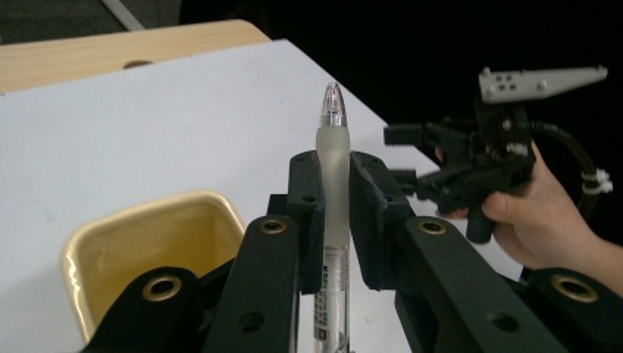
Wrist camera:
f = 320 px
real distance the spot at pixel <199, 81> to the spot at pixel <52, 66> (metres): 0.155
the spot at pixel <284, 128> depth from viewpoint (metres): 0.404
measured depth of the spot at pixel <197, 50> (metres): 0.471
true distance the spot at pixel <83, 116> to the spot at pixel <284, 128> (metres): 0.211
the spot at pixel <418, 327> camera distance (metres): 0.070
